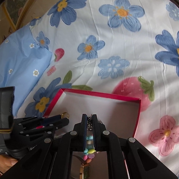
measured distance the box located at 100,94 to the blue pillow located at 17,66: 27.8 in.
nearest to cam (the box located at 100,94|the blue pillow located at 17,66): The box.
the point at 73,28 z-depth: 13.5 in.
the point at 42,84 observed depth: 16.6 in.
